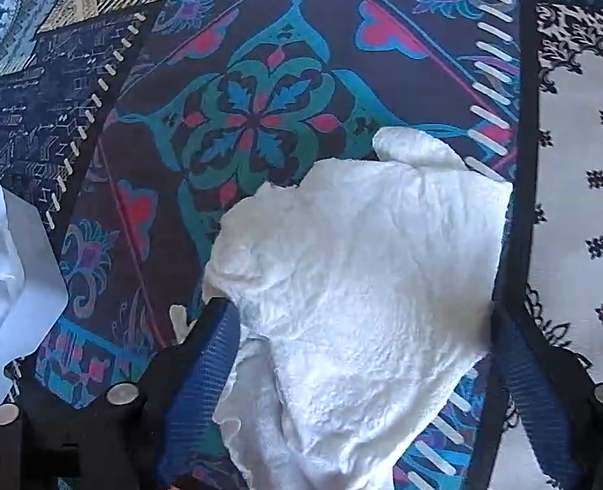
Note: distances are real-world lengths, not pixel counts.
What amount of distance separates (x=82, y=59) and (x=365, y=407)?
9.91 inches

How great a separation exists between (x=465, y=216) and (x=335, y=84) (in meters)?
0.078

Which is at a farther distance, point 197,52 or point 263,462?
point 197,52

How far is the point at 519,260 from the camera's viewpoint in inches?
4.48

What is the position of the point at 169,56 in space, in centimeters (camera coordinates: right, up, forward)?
(-6.8, 9.1, 19.5)

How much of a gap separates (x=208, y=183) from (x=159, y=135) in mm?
41

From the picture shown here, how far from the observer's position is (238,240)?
0.113 metres

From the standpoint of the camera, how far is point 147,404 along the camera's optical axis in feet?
0.251

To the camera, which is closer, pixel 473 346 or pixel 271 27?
pixel 473 346

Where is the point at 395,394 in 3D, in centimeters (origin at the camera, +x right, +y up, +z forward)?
(2.2, -3.8, 10.3)

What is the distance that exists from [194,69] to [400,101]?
0.324 ft

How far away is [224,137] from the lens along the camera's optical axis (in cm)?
16.6

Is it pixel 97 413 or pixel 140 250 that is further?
pixel 140 250

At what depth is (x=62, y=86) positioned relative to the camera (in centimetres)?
23.0

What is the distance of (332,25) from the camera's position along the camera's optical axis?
0.162 meters

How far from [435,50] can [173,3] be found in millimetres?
154

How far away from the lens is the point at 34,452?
6.3 cm

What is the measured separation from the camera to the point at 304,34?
0.166m

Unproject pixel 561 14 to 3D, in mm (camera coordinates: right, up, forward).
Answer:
(96, 86, 126)

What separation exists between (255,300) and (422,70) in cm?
9.8

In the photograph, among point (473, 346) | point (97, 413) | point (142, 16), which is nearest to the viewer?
point (97, 413)

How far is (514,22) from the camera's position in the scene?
0.133m

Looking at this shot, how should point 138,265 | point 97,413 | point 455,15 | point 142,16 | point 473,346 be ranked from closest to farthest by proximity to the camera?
point 97,413 → point 473,346 → point 455,15 → point 138,265 → point 142,16
